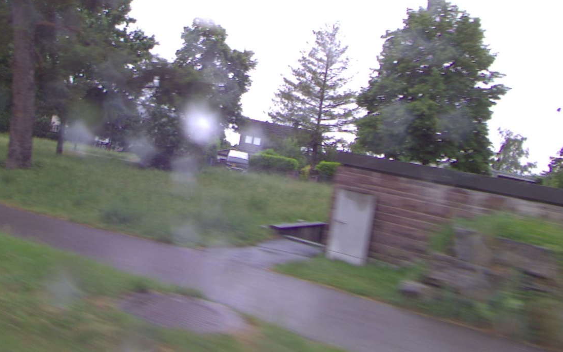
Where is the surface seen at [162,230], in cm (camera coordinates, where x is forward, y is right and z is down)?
(799, -191, 84)

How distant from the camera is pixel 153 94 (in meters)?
12.8

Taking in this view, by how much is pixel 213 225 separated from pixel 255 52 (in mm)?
24193

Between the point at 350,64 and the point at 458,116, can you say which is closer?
the point at 458,116

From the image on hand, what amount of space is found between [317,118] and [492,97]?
78.9ft

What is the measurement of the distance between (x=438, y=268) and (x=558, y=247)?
4.37 feet

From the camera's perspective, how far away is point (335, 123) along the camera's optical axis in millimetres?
48044

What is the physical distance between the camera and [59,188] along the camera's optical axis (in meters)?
11.1

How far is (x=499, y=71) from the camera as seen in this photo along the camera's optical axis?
991 inches

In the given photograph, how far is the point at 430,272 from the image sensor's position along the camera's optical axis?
6220 millimetres

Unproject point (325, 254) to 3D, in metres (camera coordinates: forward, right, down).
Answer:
(8.92, 0.71, 1.27)

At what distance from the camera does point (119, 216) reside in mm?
8610

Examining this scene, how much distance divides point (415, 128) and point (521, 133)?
44.7 m

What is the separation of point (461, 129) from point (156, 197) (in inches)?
678

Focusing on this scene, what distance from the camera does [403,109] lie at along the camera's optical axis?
926 inches

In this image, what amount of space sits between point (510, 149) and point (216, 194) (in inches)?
2121

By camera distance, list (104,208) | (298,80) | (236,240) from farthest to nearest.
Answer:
(298,80)
(104,208)
(236,240)

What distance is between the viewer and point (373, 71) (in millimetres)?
26489

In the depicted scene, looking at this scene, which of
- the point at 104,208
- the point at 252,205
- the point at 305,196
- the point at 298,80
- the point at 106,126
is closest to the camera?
the point at 104,208

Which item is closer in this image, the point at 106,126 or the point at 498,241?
the point at 498,241

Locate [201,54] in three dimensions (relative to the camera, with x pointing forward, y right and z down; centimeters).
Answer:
(3091, -500, -727)

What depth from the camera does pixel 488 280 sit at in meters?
5.96

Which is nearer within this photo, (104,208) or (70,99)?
(104,208)
